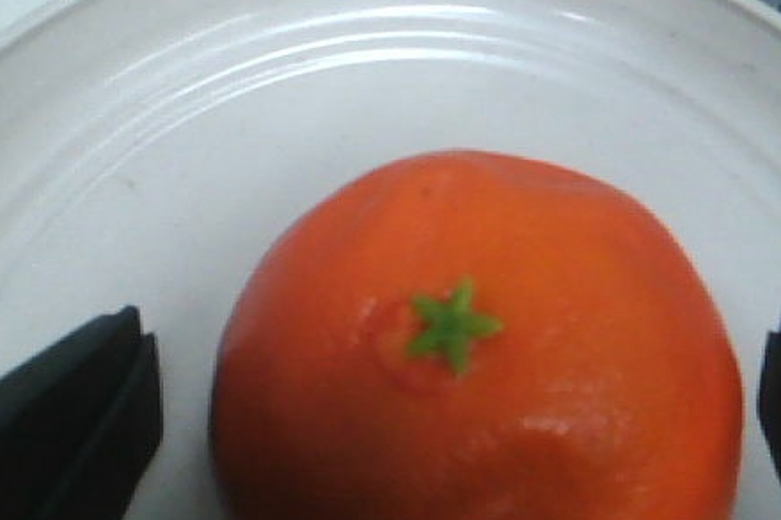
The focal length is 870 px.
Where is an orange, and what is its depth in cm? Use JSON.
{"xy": [526, 469], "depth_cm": 8.8}
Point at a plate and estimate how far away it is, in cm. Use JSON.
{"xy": [116, 157], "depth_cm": 16.3}
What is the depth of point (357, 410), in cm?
9.3
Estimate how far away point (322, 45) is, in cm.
17.8
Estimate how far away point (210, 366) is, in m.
0.150
